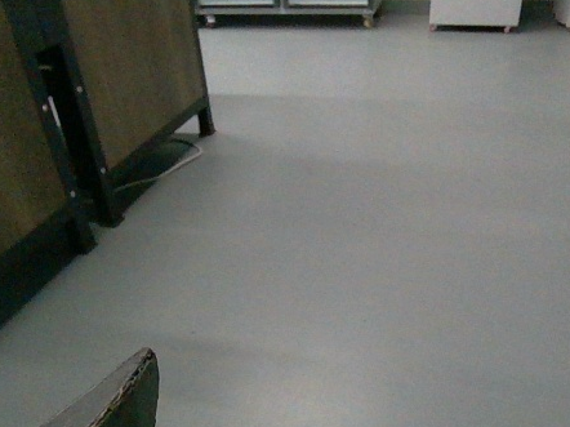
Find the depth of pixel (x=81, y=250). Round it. 121 centimeters
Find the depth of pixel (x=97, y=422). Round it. 8 centimeters
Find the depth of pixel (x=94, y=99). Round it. 123 centimeters
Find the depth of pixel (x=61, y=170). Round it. 114 centimeters
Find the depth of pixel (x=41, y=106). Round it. 109 centimeters
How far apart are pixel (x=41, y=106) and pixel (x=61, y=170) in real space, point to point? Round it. 14 centimeters
